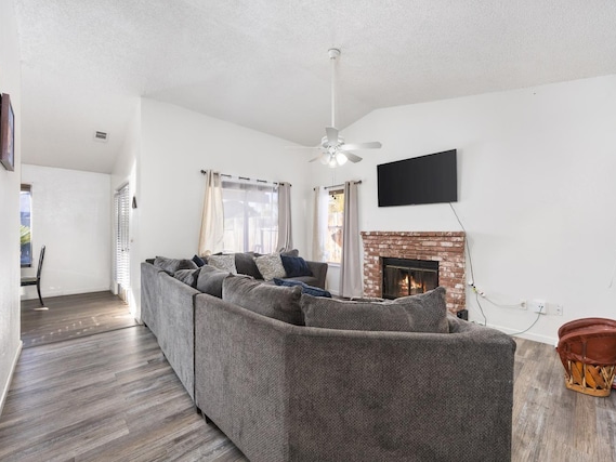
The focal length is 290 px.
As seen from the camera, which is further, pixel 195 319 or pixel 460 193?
pixel 460 193

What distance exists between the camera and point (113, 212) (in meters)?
6.00

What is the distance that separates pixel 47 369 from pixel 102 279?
12.4ft

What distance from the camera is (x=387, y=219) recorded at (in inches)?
183

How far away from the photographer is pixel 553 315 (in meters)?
3.07

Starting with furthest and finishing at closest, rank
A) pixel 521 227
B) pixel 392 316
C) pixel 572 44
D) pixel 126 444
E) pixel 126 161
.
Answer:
pixel 126 161, pixel 521 227, pixel 572 44, pixel 126 444, pixel 392 316

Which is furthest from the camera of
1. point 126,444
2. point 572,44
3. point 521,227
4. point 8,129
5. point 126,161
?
point 126,161

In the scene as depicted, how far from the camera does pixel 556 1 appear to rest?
207 centimetres

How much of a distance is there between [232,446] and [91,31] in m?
3.65

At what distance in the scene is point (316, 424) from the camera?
1.26 metres

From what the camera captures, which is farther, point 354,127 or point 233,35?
point 354,127

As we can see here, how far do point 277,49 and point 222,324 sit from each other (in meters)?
2.81

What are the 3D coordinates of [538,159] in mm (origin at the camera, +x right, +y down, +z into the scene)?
(2573, -797, 3155)

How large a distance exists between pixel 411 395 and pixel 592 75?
144 inches

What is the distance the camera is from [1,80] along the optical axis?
6.82 feet

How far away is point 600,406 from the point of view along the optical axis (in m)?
1.98

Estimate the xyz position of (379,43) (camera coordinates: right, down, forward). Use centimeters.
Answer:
(70, -182, 282)

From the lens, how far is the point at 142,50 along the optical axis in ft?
10.0

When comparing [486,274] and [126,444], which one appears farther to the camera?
[486,274]

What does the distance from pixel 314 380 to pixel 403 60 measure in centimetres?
323

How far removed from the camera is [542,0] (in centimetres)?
208

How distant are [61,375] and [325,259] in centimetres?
405

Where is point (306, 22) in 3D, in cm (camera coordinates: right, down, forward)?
(0, -187, 262)
